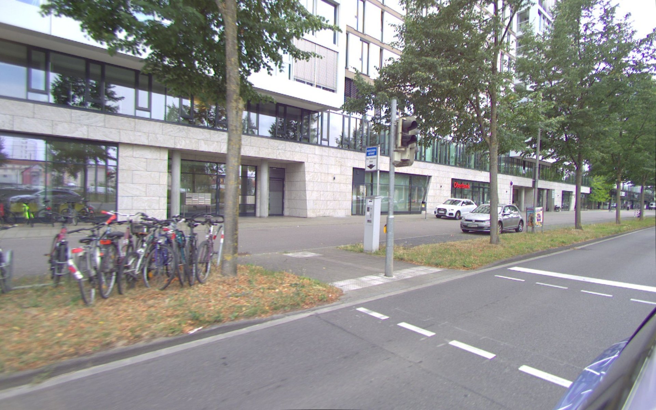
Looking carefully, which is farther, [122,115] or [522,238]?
[122,115]

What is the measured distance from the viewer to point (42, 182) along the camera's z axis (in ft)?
47.3

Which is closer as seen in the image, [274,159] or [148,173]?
[148,173]

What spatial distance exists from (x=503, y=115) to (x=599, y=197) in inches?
3118

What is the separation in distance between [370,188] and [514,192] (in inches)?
1033

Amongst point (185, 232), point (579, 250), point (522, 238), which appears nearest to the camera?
point (185, 232)

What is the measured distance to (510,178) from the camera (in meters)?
42.7

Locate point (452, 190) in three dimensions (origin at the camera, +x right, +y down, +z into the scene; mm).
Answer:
(12930, -1031, 34004)

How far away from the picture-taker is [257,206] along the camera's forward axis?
22.8 m

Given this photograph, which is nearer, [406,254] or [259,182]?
[406,254]

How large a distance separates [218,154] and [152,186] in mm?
4347

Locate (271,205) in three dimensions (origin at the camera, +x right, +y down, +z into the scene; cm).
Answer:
(-363, 30, 2368)

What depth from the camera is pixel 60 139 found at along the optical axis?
580 inches

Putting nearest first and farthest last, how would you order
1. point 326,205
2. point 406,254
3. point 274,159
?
point 406,254 → point 274,159 → point 326,205

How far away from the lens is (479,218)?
17.1 m

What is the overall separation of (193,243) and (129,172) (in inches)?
520

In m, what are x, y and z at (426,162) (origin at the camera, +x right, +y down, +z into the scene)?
(9.44, -3.37, 31.14)

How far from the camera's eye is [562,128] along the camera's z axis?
654 inches

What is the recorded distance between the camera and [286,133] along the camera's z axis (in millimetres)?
21672

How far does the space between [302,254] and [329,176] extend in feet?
47.5

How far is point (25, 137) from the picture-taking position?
45.9 feet

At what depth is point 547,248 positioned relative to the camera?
10.8 meters

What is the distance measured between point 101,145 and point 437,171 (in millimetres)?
26826
